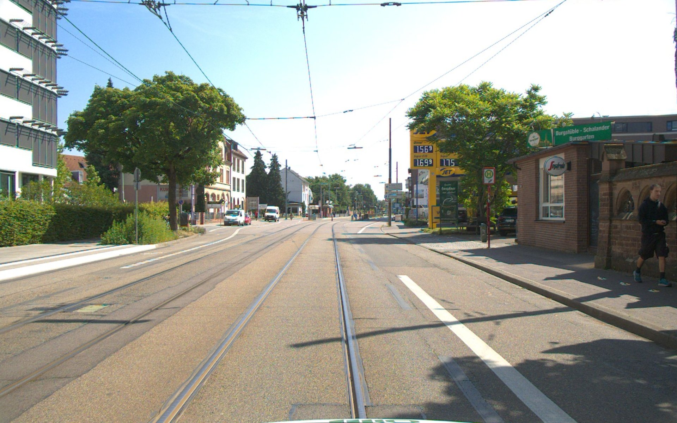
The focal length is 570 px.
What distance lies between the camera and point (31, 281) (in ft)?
50.1

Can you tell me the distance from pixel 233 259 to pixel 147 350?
13.1 meters

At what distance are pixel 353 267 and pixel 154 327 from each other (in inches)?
348

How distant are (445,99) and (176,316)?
2920 cm

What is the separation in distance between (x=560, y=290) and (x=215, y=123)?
28362mm

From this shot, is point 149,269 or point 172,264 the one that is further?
point 172,264

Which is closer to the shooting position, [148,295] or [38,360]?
[38,360]

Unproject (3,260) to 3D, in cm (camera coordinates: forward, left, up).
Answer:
(1912, 1143, -167)

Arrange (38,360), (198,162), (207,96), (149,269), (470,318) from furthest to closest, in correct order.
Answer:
1. (198,162)
2. (207,96)
3. (149,269)
4. (470,318)
5. (38,360)

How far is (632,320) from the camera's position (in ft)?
26.3

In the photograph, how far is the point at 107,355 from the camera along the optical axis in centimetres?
643

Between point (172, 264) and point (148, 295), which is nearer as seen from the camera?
point (148, 295)

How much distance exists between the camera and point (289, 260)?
18.8m

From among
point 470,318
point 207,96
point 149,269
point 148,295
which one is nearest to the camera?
point 470,318

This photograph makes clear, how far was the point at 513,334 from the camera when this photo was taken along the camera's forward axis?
7423 millimetres

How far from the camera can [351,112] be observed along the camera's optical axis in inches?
969

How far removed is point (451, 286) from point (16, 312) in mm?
8142

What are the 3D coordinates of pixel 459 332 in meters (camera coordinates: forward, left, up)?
(7.41, -1.51, -1.54)

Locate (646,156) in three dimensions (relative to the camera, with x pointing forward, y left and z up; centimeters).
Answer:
(1470, -781, 127)

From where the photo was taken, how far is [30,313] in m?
9.62

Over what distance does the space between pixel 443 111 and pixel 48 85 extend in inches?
1201

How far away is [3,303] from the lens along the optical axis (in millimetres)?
10642

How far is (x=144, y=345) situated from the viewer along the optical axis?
22.0ft
